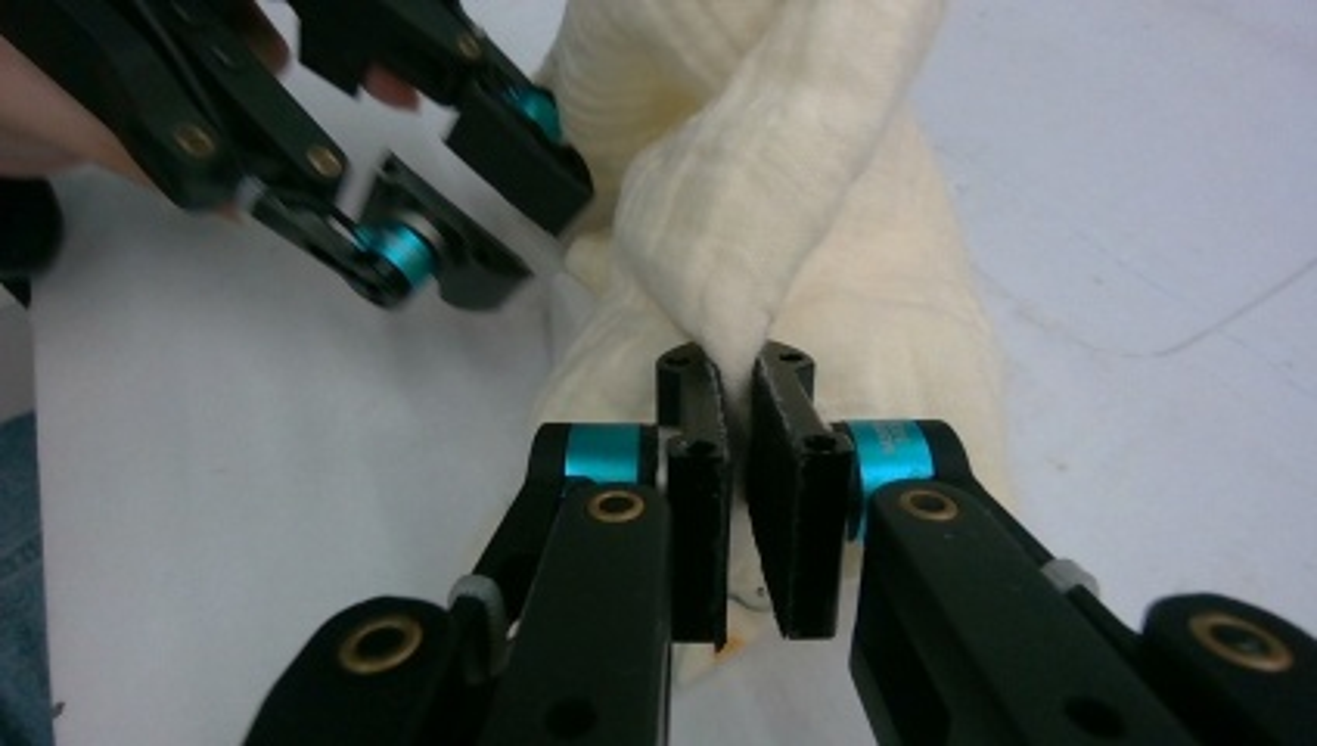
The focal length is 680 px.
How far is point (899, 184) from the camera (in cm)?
15.6
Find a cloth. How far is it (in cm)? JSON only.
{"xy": [771, 231], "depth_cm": 10.1}
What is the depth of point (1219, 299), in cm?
19.1
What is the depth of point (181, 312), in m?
0.22
